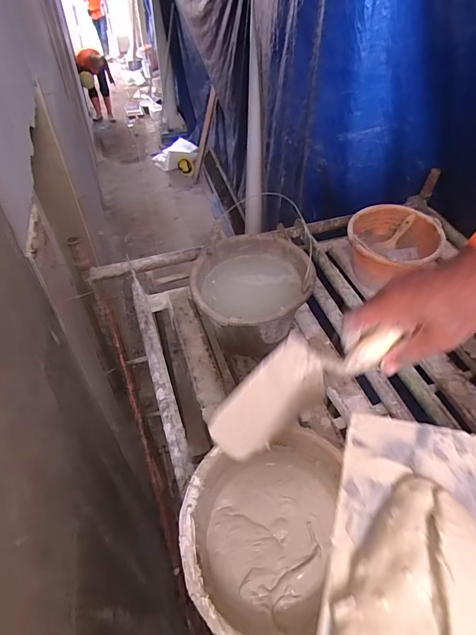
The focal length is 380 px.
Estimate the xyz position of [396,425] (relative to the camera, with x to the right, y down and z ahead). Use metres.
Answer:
(0.114, 0.077, 0.275)

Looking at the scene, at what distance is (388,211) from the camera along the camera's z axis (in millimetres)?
1084

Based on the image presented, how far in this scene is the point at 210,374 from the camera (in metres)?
0.907

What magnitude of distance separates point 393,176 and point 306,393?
116.2 centimetres

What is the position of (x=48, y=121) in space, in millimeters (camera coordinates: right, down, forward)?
(-821, -847, 1654)

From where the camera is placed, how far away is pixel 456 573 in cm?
18.6

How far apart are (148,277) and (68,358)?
1.448ft

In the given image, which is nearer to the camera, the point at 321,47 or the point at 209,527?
the point at 209,527

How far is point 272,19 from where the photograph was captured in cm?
163.0

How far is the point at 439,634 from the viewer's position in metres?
0.173

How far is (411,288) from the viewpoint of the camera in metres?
0.357

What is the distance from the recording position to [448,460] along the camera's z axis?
0.824 ft

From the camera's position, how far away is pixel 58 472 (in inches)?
25.90

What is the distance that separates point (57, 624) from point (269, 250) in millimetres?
788

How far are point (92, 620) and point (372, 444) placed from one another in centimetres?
67.4

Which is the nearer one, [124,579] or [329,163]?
[124,579]

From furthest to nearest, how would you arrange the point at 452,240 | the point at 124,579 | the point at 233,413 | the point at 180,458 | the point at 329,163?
the point at 329,163
the point at 452,240
the point at 124,579
the point at 180,458
the point at 233,413

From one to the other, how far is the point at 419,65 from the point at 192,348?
1121 mm

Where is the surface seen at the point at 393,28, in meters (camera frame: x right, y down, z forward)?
(0.473, -0.878, 1.162)

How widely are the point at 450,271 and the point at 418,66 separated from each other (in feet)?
3.885

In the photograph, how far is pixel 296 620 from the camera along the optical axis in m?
0.511

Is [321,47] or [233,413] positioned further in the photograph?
[321,47]

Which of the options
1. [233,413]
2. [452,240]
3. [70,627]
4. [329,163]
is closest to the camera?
[233,413]
